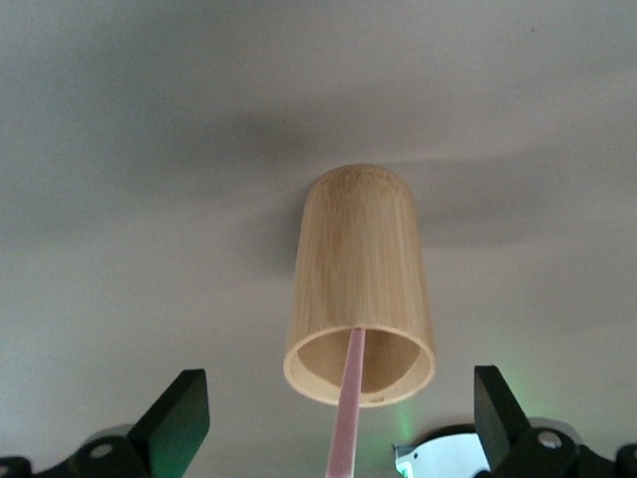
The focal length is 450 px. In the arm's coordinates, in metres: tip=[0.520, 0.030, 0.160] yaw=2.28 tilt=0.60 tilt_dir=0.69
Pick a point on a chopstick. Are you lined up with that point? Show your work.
Chopstick: pixel (353, 371)
Spot straight below the gripper: (343, 373)
Error right in the picture ≈ 0.002 m
Error up in the picture ≈ -0.015 m
Picture right, in the arm's axes = (cos(yaw), sin(yaw)) = (cos(2.28), sin(2.28)) = (-0.651, 0.759)
Picture up, in the arm's axes = (-sin(yaw), cos(yaw)) = (-0.759, -0.651)
Move = error right · picture right + error up · picture up = 0.002 · (-0.651, 0.759) + (-0.015) · (-0.759, -0.651) = (0.010, 0.011) m
New position = tip + move = (0.520, 0.030) + (0.010, 0.011) = (0.530, 0.041) m
Distance to move = √(0.010² + 0.011²) = 0.015 m
Lined up (within 0.02 m)? 0.015 < 0.02, so yes
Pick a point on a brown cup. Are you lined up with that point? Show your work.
Brown cup: pixel (358, 267)
Spot straight below the gripper: (343, 373)
Error right in the picture ≈ 0.003 m
Error up in the picture ≈ -0.025 m, ignoring height (the point only appears above the landing spot because of the viewpoint)
Picture right, in the arm's axes = (cos(yaw), sin(yaw)) = (cos(2.28), sin(2.28)) = (-0.651, 0.759)
Picture up, in the arm's axes = (-sin(yaw), cos(yaw)) = (-0.759, -0.651)
Move = error right · picture right + error up · picture up = 0.003 · (-0.651, 0.759) + (-0.025) · (-0.759, -0.651) = (0.017, 0.019) m
New position = tip + move = (0.520, 0.030) + (0.017, 0.019) = (0.537, 0.049) m
Distance to move = √(0.017² + 0.019²) = 0.025 m
Lined up (within 0.02 m)? 0.025 ≥ 0.02, so no
